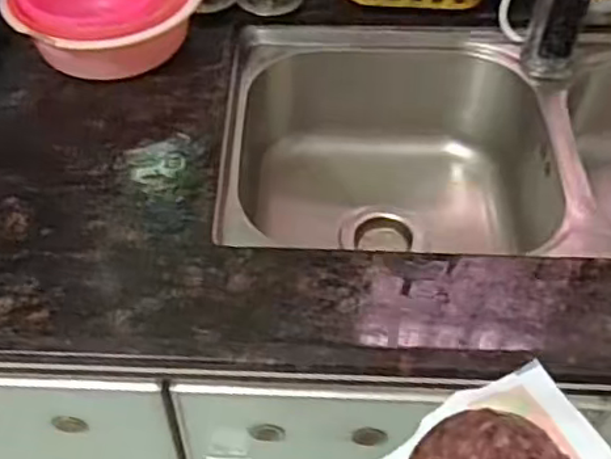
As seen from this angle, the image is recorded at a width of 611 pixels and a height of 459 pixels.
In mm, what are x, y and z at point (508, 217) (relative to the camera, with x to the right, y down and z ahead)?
(265, -16, 1010)

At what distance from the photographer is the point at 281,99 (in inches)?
38.24

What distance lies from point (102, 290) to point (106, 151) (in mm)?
206

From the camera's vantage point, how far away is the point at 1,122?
31.80 inches

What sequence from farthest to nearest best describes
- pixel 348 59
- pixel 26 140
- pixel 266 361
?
pixel 348 59
pixel 26 140
pixel 266 361

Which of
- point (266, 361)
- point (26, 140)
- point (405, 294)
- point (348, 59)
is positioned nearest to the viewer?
point (266, 361)

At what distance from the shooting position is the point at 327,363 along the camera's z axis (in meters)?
0.636

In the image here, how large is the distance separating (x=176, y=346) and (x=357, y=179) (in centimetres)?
48.7

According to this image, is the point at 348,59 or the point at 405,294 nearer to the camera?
the point at 405,294

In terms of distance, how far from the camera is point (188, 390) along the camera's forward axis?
0.704 meters

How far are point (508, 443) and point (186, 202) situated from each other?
528mm

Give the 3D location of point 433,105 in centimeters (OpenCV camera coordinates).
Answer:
(17.3, -16.9, 105.1)

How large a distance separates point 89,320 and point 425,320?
0.297m

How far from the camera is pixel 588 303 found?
68.4cm

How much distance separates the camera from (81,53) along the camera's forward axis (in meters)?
0.843

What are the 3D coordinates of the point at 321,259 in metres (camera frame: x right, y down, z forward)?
(0.014, 0.028, 0.705)

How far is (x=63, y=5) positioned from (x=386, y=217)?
480 mm

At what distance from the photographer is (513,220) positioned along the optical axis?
1004 millimetres

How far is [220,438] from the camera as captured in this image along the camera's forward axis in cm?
145.2

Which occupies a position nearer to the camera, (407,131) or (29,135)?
(29,135)

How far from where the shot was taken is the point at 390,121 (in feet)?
3.419

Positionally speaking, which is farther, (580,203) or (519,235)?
(519,235)

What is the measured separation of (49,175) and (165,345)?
0.872 ft
